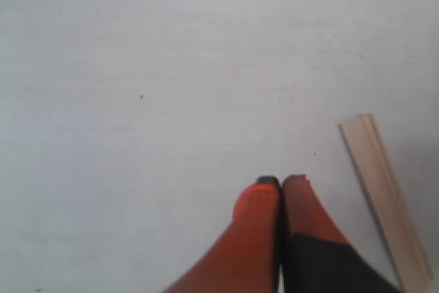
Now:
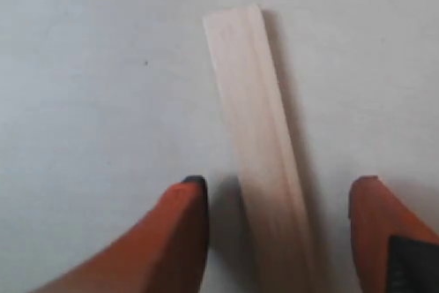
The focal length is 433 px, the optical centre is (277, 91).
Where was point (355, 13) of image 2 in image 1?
[403, 115]
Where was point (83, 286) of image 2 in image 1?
on the gripper
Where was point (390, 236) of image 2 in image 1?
on the gripper
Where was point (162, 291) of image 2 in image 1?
on the gripper
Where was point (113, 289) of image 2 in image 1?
on the gripper
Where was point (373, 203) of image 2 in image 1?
on the gripper
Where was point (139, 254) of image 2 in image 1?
on the gripper
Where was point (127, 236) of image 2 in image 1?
on the gripper
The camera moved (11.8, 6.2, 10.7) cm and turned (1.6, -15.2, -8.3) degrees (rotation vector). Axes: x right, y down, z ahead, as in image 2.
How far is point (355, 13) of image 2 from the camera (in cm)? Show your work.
Match in image 1: (403, 115)
Lens distortion: small
Corrected for the turn = (403, 115) rotated by (-1.6, 15.2, 8.3) degrees = (535, 160)
Disparity in x = 535 - 355 = 180 px
Pixels from centre = 535 - 277 = 258 px
Depth = (focal length * move right - pixels from centre * move ahead) / disparity = (433 * 11.8 - 258 * 10.7) / 180 = (5109.4 - 2760.6) / 180 = 2348.8 / 180 = 13.0 cm
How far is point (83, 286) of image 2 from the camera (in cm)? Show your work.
Match in image 1: it moves with the camera, so can't triangulate
Depth ~ 6.7 cm
